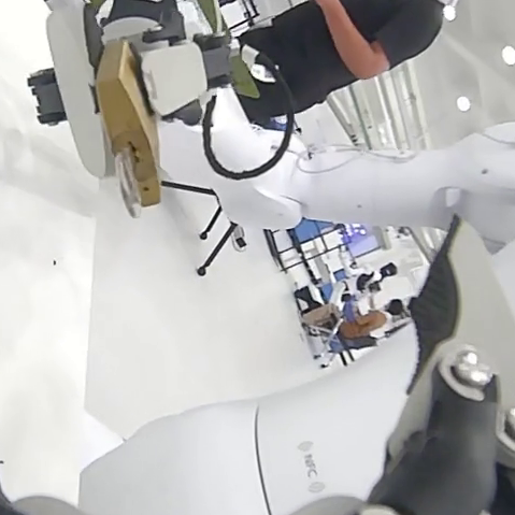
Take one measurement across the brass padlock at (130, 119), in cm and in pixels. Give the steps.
Physical span ≈ 5.1 cm
Edges: (110, 47), (154, 204)
Apparent span = sqrt((154 - 110)^2 + (204 - 47)^2) = 163 px
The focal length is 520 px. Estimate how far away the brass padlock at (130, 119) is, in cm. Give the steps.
Depth = focal length * physical span / apparent span = 520 * 5.1 / 163 = 16.3 cm
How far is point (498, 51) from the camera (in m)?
4.892
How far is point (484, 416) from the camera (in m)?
0.079
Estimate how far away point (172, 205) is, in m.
3.313
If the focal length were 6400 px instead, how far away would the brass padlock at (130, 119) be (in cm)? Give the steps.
Depth = focal length * physical span / apparent span = 6400 * 5.1 / 163 = 200.2 cm
